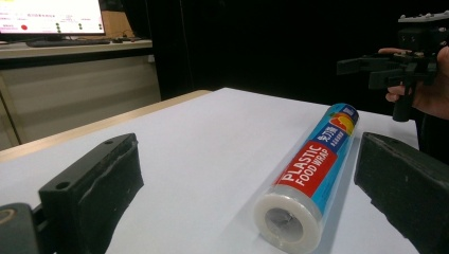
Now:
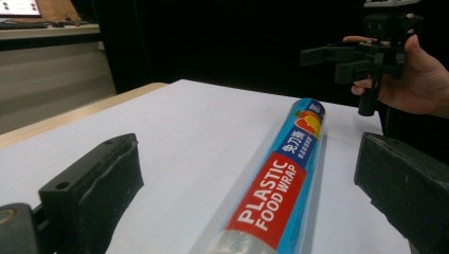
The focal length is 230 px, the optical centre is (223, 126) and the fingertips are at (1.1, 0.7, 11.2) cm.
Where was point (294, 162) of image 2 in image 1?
[327, 147]
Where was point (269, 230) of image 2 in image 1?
[305, 185]
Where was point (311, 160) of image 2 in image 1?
[342, 149]
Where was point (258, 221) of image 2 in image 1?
[297, 180]
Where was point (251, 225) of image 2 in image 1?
[291, 181]
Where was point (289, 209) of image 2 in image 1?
[321, 176]
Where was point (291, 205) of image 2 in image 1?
[323, 174]
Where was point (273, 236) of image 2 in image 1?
[308, 189]
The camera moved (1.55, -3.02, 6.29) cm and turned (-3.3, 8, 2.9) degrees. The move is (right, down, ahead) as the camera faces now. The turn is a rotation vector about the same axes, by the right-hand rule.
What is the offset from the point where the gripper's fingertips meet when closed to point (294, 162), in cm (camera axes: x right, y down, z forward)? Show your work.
Same point in image 1: (327, 147)
Lens distortion: small
Corrected for the turn = (327, 147) rotated by (3.3, -8, -2.9) degrees = (291, 129)
Disparity in y = 129 - 162 = -33 px
Pixels from centre = 129 - 126 = 3 px
Depth = (focal length * move down - pixels from centre * move ahead) / disparity = (230 * (-3.02) - 3 * 6.29) / (-33) = (-694.6 - 18.87) / (-33) = -713.47 / (-33) = 21.6 cm
Right of the camera = (x - centre x) * depth / focal length = (294 - 223) * 21.6 / 230 = 6.7 cm
Down from the camera = (y - centre y) * depth / focal length = (162 - 126) * 21.6 / 230 = 3.4 cm
From the fingertips = (right, down, depth) - fingertips = (6.7, 3.4, 21.6) - (1.1, 0.7, 11.2) = (5.6, 2.7, 10.4) cm
Between the fingers? no
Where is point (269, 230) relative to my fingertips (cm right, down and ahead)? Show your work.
Same point in image 1: (305, 185)
Lens distortion: small
Corrected for the turn = (305, 185) rotated by (3.3, -8, -2.9) degrees = (272, 166)
Disparity in y = 166 - 230 = -64 px
Pixels from centre = 166 - 126 = 40 px
Depth = (focal length * move down - pixels from centre * move ahead) / disparity = (230 * (-3.02) - 40 * 6.29) / (-64) = (-694.6 - 251.6) / (-64) = -946.2 / (-64) = 14.8 cm
Right of the camera = (x - centre x) * depth / focal length = (269 - 223) * 14.8 / 230 = 3.0 cm
Down from the camera = (y - centre y) * depth / focal length = (230 - 126) * 14.8 / 230 = 6.7 cm
From the fingertips = (right, down, depth) - fingertips = (3.0, 6.7, 14.8) - (1.1, 0.7, 11.2) = (1.9, 6.0, 3.6) cm
Between the fingers? no
